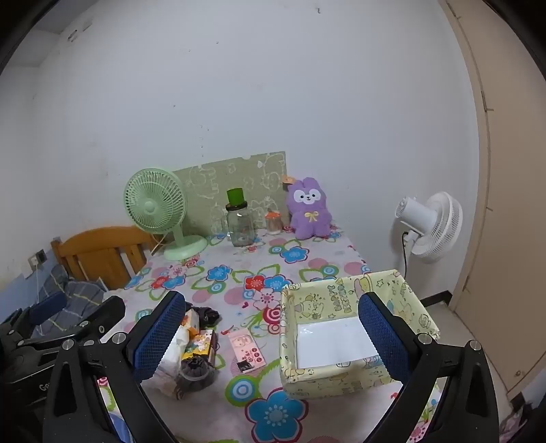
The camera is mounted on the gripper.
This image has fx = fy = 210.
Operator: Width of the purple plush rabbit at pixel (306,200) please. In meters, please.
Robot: 0.121 meters.
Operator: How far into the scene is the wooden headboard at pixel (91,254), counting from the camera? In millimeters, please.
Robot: 826 millimeters.
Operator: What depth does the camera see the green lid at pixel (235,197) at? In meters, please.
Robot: 0.644 meters.
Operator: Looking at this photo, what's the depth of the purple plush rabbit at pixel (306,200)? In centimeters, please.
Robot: 67.4 centimeters.
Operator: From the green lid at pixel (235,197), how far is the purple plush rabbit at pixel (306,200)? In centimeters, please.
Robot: 22.6 centimeters.
